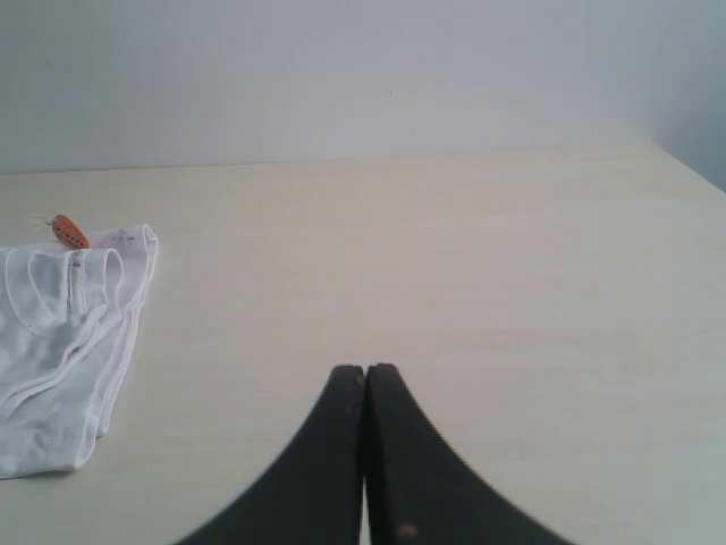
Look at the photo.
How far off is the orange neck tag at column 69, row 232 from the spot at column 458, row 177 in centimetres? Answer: 38.8
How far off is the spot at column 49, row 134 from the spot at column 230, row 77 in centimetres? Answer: 21.5
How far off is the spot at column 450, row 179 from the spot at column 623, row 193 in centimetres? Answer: 17.7
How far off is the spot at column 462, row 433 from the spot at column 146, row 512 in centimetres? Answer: 17.6
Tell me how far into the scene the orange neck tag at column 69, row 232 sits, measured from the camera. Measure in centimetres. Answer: 46.8
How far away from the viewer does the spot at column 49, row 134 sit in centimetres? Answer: 62.6
